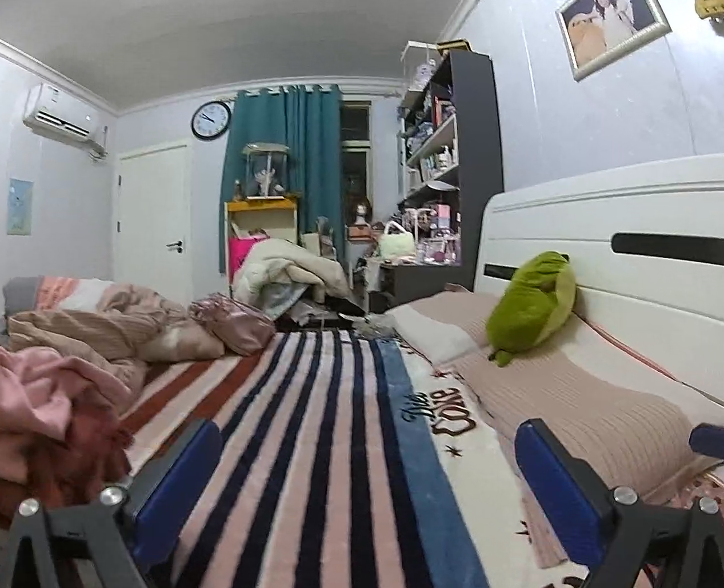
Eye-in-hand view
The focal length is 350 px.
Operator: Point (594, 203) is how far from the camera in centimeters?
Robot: 85.6 cm from the camera.
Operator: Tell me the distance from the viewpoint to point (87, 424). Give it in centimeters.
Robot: Estimated at 23.3 cm.
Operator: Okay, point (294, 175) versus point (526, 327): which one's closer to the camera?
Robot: Point (526, 327) is closer to the camera.
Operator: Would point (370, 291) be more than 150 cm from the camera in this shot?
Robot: yep
